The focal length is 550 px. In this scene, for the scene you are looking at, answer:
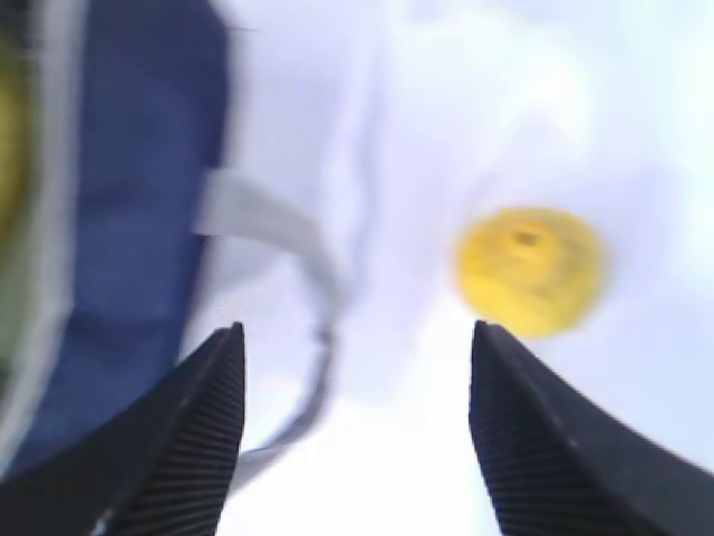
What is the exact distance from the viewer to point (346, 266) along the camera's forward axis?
0.35 metres

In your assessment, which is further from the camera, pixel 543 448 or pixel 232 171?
pixel 232 171

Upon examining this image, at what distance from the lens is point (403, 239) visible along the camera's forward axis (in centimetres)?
33.8

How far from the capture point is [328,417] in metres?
0.34

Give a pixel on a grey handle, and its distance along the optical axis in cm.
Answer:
[280,239], 36.9 cm

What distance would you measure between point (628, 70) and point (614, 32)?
2.3cm

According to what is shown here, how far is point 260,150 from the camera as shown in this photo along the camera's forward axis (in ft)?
1.25

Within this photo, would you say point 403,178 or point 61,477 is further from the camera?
point 403,178

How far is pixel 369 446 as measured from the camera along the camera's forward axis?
333 millimetres

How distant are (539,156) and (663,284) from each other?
0.09 m

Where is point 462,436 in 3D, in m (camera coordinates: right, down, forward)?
(0.059, 0.108, 0.315)

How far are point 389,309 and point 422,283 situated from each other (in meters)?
0.03

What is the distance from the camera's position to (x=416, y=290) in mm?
332

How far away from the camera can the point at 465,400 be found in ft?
1.04

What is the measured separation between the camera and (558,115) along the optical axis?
0.31 m

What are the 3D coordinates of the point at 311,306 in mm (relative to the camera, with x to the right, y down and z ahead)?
(-31, 39, 356)

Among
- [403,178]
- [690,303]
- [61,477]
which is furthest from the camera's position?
[403,178]

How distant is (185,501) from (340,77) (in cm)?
32.0
